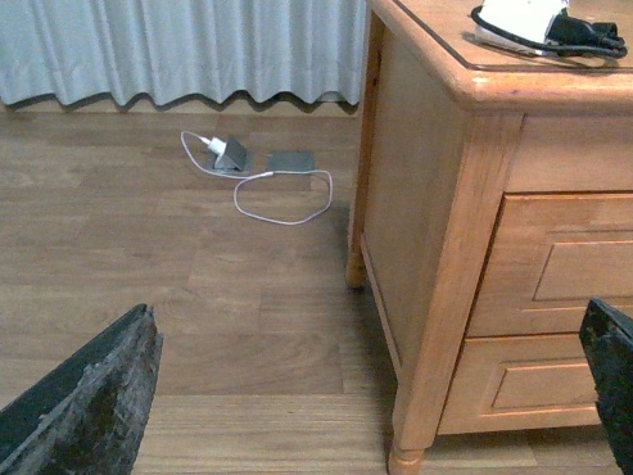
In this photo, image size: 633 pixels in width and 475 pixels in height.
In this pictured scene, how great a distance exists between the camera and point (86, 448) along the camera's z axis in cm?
7.7

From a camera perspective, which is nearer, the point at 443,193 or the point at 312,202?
the point at 443,193

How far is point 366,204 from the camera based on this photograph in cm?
79.8

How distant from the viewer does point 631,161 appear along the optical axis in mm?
360

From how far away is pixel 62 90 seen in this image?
5.069 ft

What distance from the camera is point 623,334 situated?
0.298 feet

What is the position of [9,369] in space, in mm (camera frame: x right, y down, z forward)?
(-466, 199, 775)

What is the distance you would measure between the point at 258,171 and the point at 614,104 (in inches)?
42.41

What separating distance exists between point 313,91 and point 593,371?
1608 mm

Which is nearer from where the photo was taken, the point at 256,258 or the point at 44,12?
the point at 256,258

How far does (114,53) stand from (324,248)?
943 mm

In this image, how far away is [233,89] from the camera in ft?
5.31

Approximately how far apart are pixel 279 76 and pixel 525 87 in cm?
137.2

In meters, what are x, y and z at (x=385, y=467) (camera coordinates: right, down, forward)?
(0.088, 0.292, 0.657)

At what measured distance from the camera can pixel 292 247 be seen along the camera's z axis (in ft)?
3.47

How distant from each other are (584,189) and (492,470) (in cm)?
43.8

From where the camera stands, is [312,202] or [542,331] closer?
[542,331]

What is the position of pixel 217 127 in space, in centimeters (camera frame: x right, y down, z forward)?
(-30.8, -34.2, 158.4)

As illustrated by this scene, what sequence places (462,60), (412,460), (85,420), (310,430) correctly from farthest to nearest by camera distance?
1. (310,430)
2. (412,460)
3. (462,60)
4. (85,420)

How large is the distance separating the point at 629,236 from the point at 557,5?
0.20 metres

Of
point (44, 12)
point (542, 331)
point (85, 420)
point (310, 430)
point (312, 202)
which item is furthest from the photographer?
point (44, 12)

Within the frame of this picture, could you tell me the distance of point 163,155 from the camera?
1.40m

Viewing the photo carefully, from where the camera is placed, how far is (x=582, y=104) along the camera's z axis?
1.036 feet
